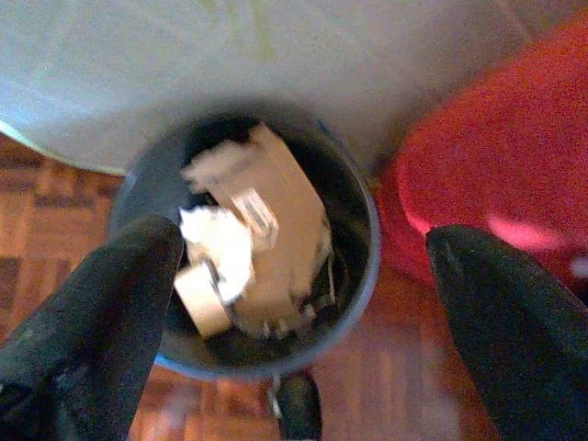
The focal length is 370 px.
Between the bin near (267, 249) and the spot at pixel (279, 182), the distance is ten centimetres.
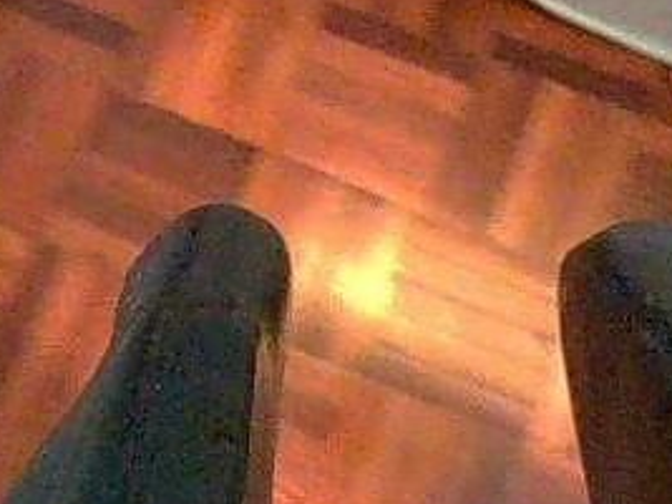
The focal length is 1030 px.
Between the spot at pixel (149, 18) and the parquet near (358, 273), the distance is twenty-five centimetres.
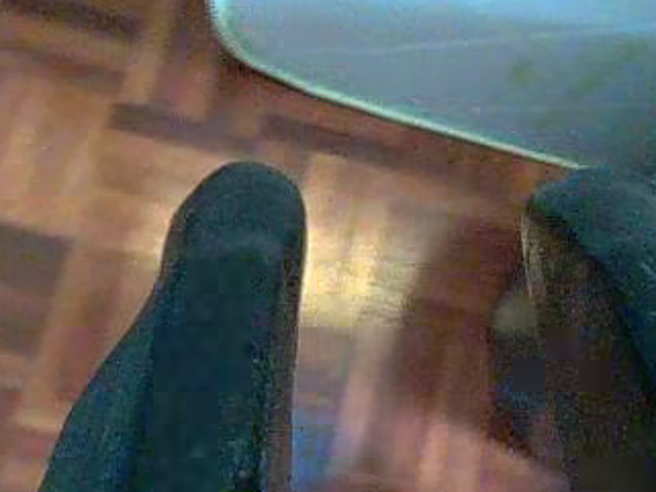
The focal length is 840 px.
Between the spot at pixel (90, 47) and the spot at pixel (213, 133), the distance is thirteen centimetres.
